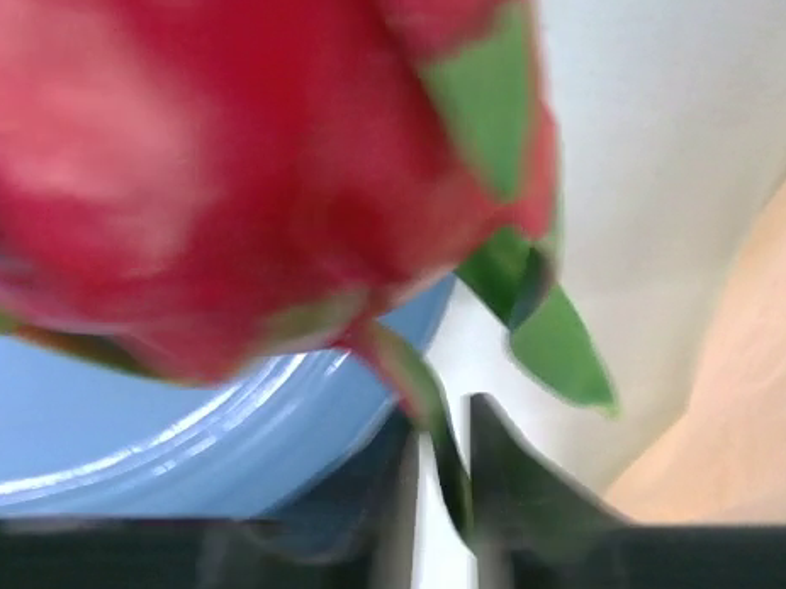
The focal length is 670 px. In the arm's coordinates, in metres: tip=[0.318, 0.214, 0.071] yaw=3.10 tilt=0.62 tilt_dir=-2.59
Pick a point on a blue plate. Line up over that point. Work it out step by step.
Blue plate: at (11, 428)
Going straight down, the gripper lands at: (347, 300)
Offset right in the picture ≈ -0.086 m
Offset up in the picture ≈ -0.003 m
Picture right, in the arm's axes = (cos(yaw), sin(yaw)) = (cos(3.10), sin(3.10)) = (-0.999, 0.042)
Picture up, in the arm's axes = (-sin(yaw), cos(yaw)) = (-0.042, -0.999)
Move = offset right × picture right + offset up × picture up = -0.086 × (-0.999, 0.042) + (-0.003) × (-0.042, -0.999) = (0.086, -0.001) m
Goal = tip + move = (0.318, 0.214) + (0.086, -0.001) = (0.404, 0.213) m
Length of the move = √(0.086² + (-0.001)²) = 0.086 m
Lined up already (within 0.02 m)? 0.086 ≥ 0.02, so no
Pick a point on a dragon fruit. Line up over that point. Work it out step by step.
Dragon fruit: at (204, 136)
Going straight down, the gripper lands at: (347, 300)
Offset right in the picture ≈ -0.045 m
Offset up in the picture ≈ 0.074 m
Picture right, in the arm's axes = (cos(yaw), sin(yaw)) = (cos(3.10), sin(3.10)) = (-0.999, 0.042)
Picture up, in the arm's axes = (-sin(yaw), cos(yaw)) = (-0.042, -0.999)
Move = offset right × picture right + offset up × picture up = -0.045 × (-0.999, 0.042) + 0.074 × (-0.042, -0.999) = (0.042, -0.076) m
Goal = tip + move = (0.318, 0.214) + (0.042, -0.076) = (0.360, 0.138) m
Length of the move = √(0.042² + (-0.076)²) = 0.087 m
Lined up already (within 0.02 m)? 0.087 ≥ 0.02, so no
